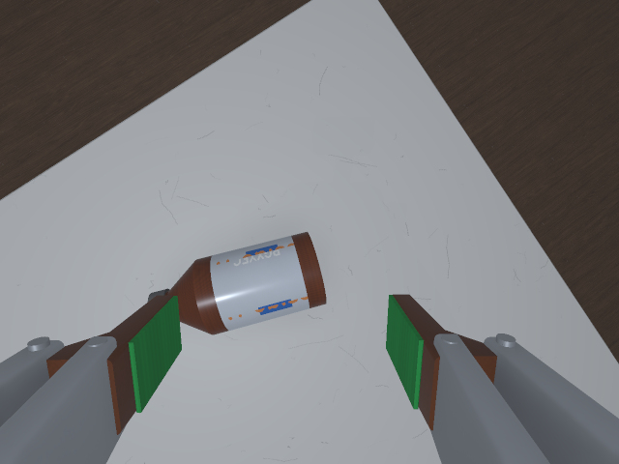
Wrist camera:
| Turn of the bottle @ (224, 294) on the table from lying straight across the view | 14° |
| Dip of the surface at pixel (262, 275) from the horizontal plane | 15° |
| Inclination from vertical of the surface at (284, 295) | 70° |
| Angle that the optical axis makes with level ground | 84° |
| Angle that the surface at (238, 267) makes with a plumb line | 53° |
